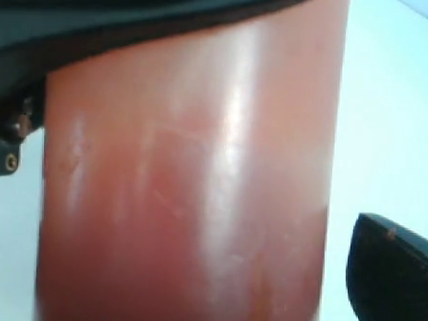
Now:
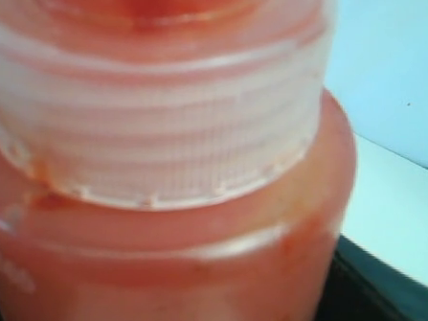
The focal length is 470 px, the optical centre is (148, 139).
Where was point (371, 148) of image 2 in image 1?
[404, 13]
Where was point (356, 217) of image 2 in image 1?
[364, 131]
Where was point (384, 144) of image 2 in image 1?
[421, 7]
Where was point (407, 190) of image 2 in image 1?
out of view
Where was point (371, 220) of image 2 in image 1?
[383, 135]
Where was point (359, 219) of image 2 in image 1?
[367, 134]
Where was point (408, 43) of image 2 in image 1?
out of view
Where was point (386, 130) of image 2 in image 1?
out of view
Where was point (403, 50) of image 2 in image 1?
out of view
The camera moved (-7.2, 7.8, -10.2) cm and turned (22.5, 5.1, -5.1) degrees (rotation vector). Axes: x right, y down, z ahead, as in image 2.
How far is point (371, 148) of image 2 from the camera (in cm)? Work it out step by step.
In image 1: (404, 13)
Lens distortion: small
Without the rotation = (404, 13) rotated by (-22.5, -5.1, 5.1) degrees = (350, 222)
Disparity in y = 222 - 148 = 74 px
Pixels from centre = 222 - 139 = 83 px
Depth = (focal length * move down - pixels from centre * move ahead) / disparity = (470 * 7.8 - 83 * (-10.2)) / 74 = (3666 - (-846.6)) / 74 = 4512.6 / 74 = 61.0 cm
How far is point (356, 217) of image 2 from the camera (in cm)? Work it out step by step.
In image 1: (364, 131)
Lens distortion: small
Without the rotation = (364, 131) rotated by (-22.5, -5.1, 5.1) degrees = (321, 340)
Disparity in y = 340 - 217 = 123 px
Pixels from centre = 340 - 139 = 201 px
Depth = (focal length * move down - pixels from centre * move ahead) / disparity = (470 * 7.8 - 201 * (-10.2)) / 123 = (3666 - (-2050.2)) / 123 = 5716.2 / 123 = 46.5 cm
